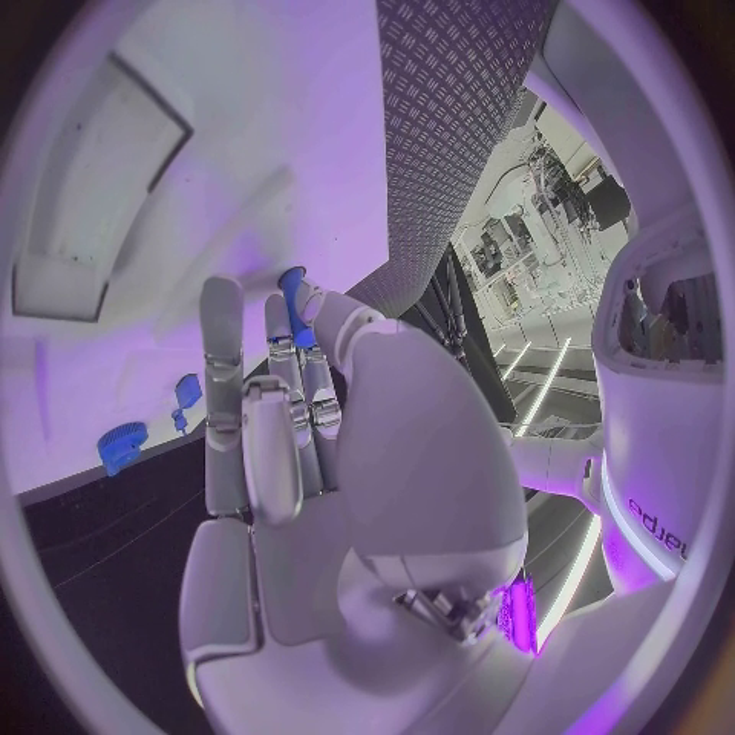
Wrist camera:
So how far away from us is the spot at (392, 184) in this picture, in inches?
Roughly 5in from the viewpoint.
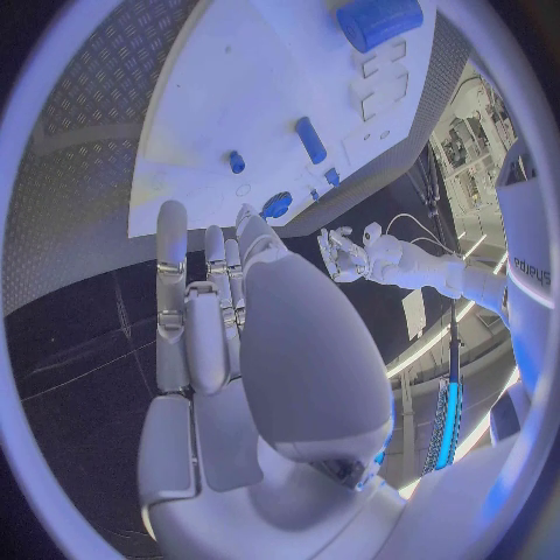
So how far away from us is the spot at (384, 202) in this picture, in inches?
Roughly 25in from the viewpoint.
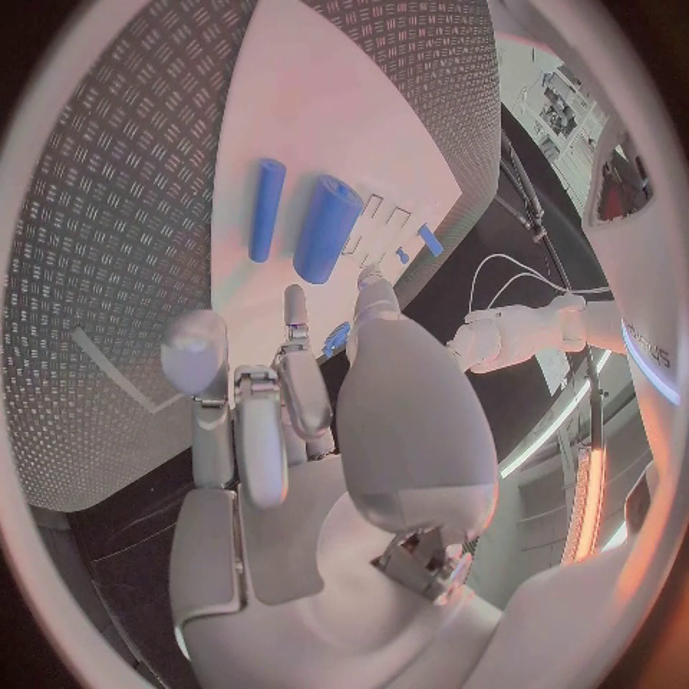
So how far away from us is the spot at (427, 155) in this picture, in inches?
Roughly 6in from the viewpoint.
